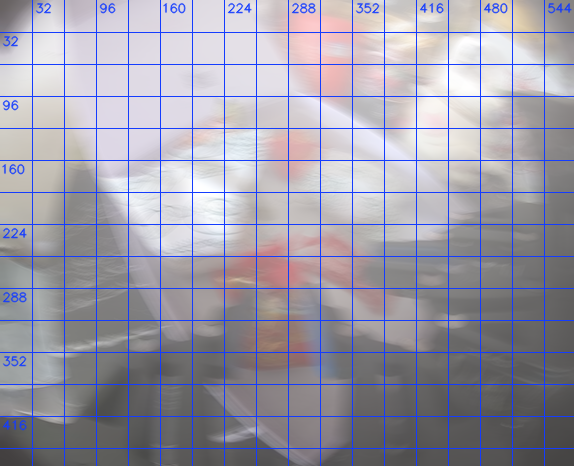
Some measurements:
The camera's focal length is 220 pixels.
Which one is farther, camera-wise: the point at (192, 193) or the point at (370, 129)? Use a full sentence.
When the point at (192, 193) and the point at (370, 129) are compared by camera distance, the farther is the point at (370, 129).
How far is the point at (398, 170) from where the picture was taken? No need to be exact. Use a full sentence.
Relative to the camera, the point at (398, 170) sits at a depth of 7 inches.
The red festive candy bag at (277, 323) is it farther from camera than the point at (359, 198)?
no
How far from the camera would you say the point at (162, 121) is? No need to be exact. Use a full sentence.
Seen from the camera, the point at (162, 121) lies at a depth of 6 inches.
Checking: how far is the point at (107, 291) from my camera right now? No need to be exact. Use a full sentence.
From the viewpoint of this photo, the point at (107, 291) is 6 inches away.
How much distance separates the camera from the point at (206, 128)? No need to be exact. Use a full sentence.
In camera coordinates, the point at (206, 128) has a depth of 6 inches.
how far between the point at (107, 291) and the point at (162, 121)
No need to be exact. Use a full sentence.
The 3D distance between the point at (107, 291) and the point at (162, 121) comes to 6 inches.
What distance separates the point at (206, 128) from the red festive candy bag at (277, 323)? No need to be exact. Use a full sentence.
The point at (206, 128) and the red festive candy bag at (277, 323) sit about 6 inches from each other.
